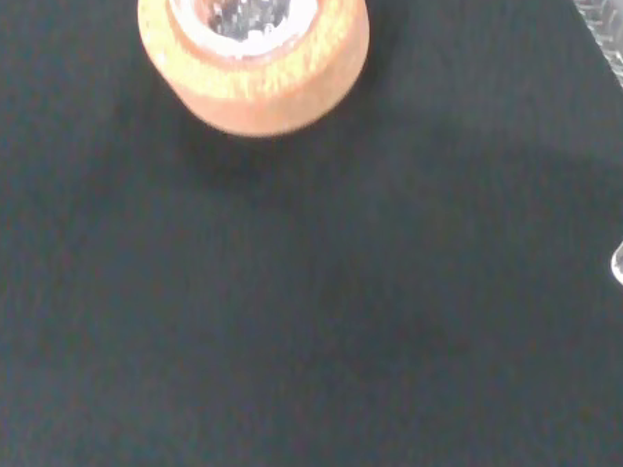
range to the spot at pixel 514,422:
27 centimetres
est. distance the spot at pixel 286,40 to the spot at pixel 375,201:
6 centimetres
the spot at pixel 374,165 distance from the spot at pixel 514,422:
10 centimetres
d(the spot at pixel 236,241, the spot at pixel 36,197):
8 centimetres
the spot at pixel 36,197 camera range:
32 centimetres
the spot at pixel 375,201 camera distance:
30 centimetres
